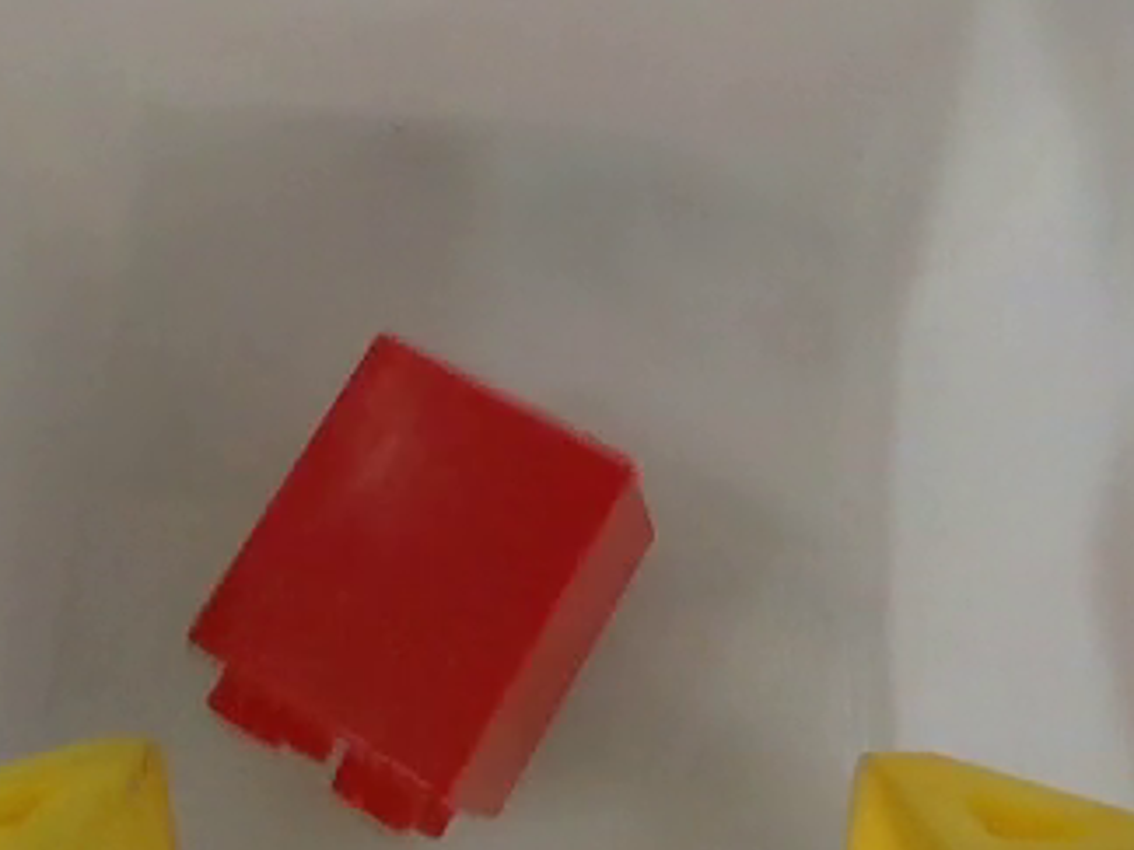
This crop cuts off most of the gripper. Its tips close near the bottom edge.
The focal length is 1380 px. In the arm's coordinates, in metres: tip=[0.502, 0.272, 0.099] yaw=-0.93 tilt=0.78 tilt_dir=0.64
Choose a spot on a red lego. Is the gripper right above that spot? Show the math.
Red lego: pixel (407, 617)
Where the gripper would land: (511, 809)
Error right in the picture: about -0.010 m
Error up in the picture: about 0.018 m
Picture right, in the arm's axes = (cos(yaw), sin(yaw)) = (cos(-0.93), sin(-0.93)) = (0.598, -0.802)
Picture up, in the arm's axes = (-sin(yaw), cos(yaw)) = (0.802, 0.598)
Move = error right * picture right + error up * picture up = -0.010 * (0.598, -0.802) + 0.018 * (0.802, 0.598) = (0.008, 0.019) m
New position = tip + move = (0.502, 0.272) + (0.008, 0.019) = (0.510, 0.291) m
Length of the move = sqrt(0.008^2 + 0.019^2) = 0.021 m
Lined up (within 0.02 m)? 0.021 >= 0.02, so no
